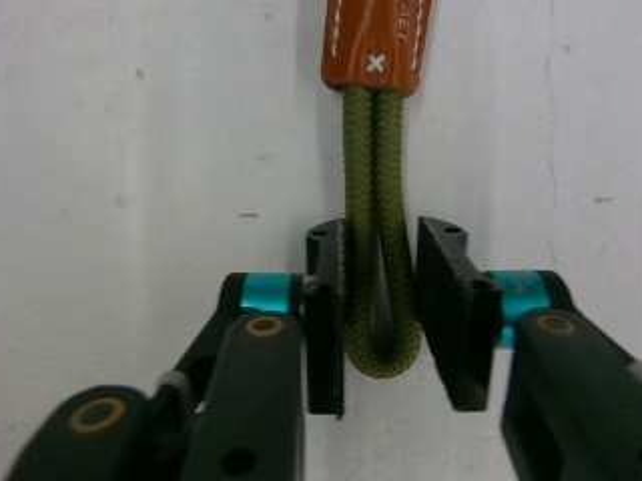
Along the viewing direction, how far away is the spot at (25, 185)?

about 11.6 centimetres

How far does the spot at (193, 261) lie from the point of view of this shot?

about 11.5 centimetres

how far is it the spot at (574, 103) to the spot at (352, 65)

about 5.7 centimetres

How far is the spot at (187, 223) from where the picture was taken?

about 11.4 centimetres

